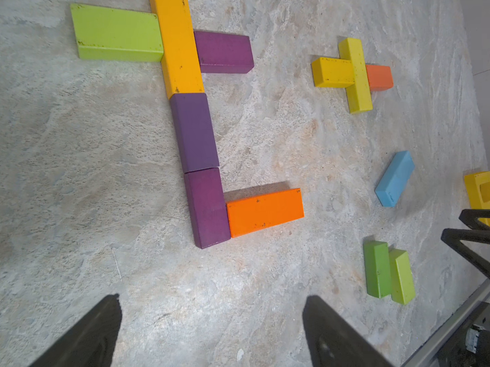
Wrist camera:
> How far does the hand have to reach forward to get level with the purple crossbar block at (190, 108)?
12cm
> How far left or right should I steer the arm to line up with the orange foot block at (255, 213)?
4cm to the right
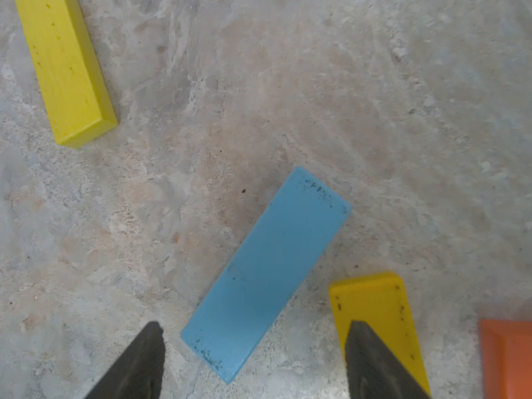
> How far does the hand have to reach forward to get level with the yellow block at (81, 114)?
8cm
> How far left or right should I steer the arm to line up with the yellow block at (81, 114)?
9cm to the left
